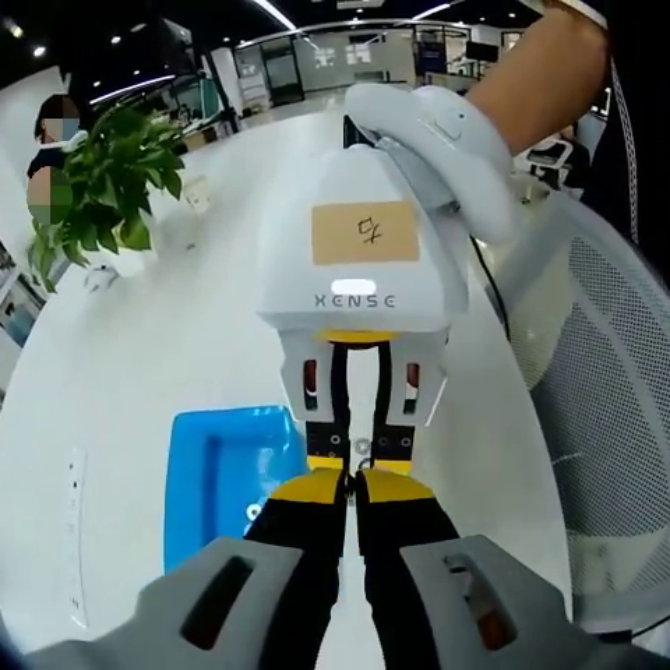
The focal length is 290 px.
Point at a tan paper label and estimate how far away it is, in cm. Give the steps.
Position in the image: (363, 231)
Edges: (311, 235), (416, 230)
Size in pixels = √((416 - 311)² + (235 - 230)²) = 105 px
True size ≈ 2.5 cm
Depth = focal length × true size / size in pixels = 290 × 2.5 / 105 = 6.9 cm
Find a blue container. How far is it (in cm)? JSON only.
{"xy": [233, 457], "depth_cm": 25.9}
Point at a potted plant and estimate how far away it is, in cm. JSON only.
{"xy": [127, 154], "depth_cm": 31.9}
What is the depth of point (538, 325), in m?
0.30
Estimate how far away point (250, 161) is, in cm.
80.5
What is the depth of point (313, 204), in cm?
6.7
